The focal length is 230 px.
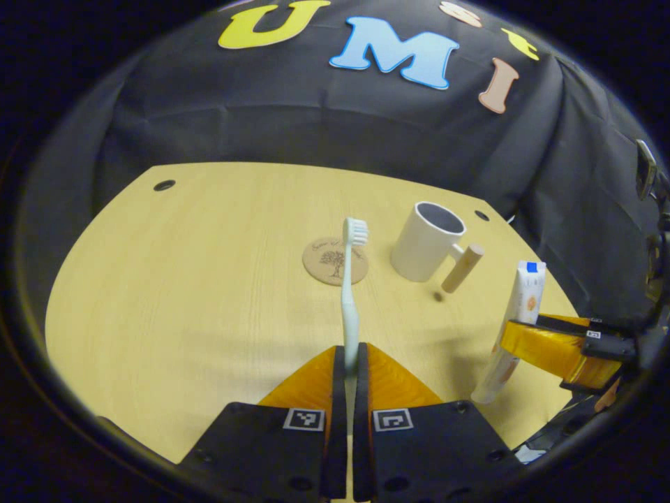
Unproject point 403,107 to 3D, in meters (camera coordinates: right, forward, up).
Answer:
(0.214, 0.571, 0.544)

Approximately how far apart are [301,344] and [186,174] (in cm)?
61.5

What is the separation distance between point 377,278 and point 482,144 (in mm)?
779

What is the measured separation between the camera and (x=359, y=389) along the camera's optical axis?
0.08 m

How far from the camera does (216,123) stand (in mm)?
574

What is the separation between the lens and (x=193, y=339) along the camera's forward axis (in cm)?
21.2

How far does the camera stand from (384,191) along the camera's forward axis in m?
0.58

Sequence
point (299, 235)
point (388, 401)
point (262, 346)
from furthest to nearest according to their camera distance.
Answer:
point (299, 235), point (262, 346), point (388, 401)

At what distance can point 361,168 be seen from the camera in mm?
729

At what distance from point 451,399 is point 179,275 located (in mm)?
422

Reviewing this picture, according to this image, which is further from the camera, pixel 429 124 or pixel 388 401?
pixel 429 124

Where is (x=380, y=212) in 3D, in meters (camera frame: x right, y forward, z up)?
(0.103, 0.491, 0.102)

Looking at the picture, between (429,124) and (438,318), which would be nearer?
(438,318)

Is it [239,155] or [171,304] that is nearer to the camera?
[171,304]

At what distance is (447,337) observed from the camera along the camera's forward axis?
0.27 metres

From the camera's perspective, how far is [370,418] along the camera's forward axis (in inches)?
2.40

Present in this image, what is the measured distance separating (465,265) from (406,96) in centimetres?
67.1

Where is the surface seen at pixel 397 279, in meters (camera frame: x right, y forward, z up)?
(0.099, 0.343, -0.051)

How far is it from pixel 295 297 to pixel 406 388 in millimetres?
227

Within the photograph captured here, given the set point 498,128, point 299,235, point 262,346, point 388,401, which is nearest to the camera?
point 388,401

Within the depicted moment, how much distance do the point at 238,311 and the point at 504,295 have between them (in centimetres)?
47.7

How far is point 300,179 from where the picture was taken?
556 millimetres

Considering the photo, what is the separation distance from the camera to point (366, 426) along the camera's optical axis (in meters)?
0.06
